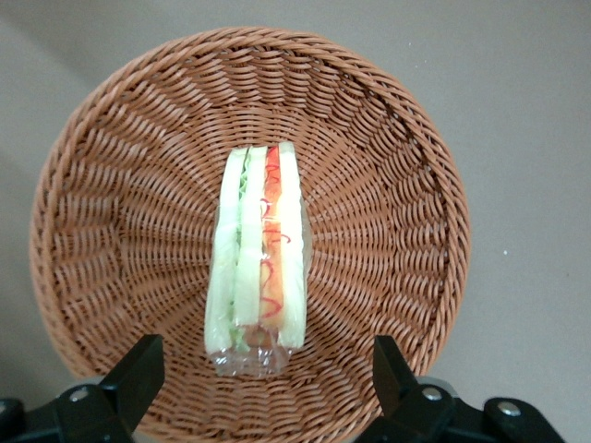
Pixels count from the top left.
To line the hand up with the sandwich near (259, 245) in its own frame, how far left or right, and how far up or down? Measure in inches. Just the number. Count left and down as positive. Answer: [0.4, -1.4]
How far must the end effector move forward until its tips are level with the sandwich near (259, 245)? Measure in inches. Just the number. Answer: 1.7
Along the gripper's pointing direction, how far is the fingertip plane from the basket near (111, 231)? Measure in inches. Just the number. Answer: 4.6
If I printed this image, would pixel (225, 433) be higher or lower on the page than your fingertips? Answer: lower
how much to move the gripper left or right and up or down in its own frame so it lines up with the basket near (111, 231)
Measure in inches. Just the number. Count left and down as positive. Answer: [5.1, -1.2]
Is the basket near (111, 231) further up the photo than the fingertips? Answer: yes
